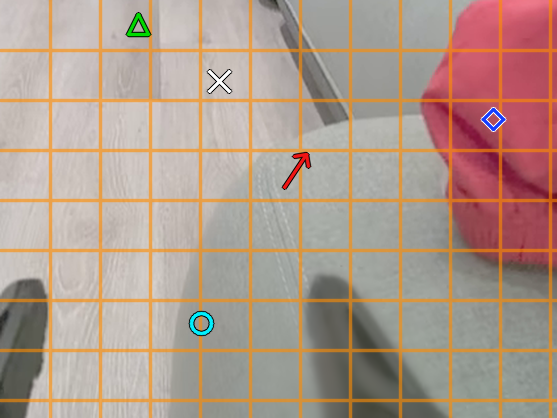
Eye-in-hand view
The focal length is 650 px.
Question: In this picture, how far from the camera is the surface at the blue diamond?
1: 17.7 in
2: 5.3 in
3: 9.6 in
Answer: 3

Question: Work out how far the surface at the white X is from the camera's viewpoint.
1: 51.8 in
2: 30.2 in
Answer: 1

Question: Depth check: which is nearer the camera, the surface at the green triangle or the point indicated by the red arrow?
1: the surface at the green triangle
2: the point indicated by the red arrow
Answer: 2

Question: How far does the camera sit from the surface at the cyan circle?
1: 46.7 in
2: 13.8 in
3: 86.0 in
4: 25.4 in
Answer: 2

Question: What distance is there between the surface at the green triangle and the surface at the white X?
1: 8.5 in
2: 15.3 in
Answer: 2

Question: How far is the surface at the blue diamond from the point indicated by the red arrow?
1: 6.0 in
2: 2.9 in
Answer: 1

